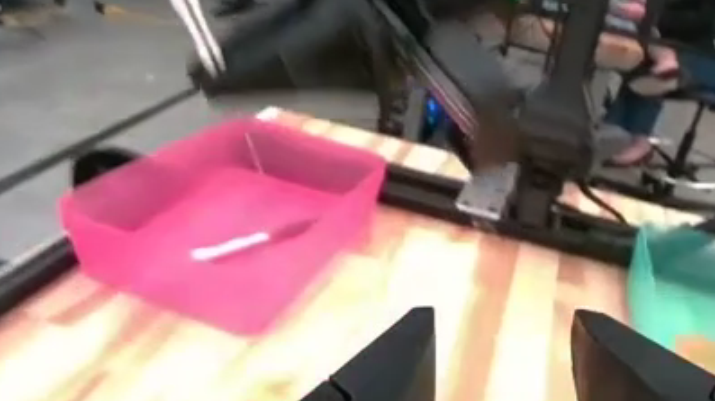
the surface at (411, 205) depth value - 26 in
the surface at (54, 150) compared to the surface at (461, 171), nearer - the surface at (461, 171)
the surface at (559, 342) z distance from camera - 19 in
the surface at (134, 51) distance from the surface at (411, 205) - 126 in
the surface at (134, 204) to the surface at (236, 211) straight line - 4 in
